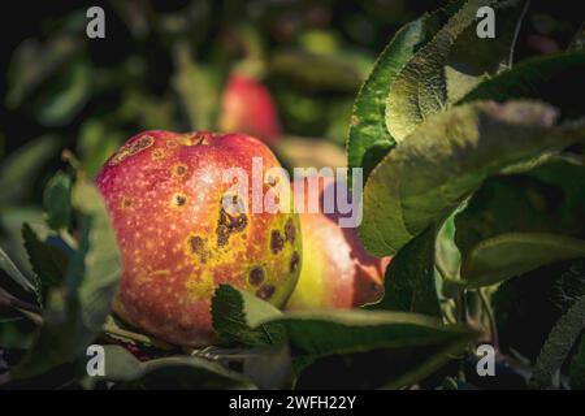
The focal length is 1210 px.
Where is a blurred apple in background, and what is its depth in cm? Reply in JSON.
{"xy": [334, 264], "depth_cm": 45.0}
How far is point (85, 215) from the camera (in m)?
0.349
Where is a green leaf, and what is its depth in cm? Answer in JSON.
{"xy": [337, 332], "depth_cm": 35.3}
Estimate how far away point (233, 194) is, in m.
0.406
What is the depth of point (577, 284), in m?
0.392
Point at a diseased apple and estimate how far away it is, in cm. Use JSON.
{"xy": [191, 230], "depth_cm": 40.1}
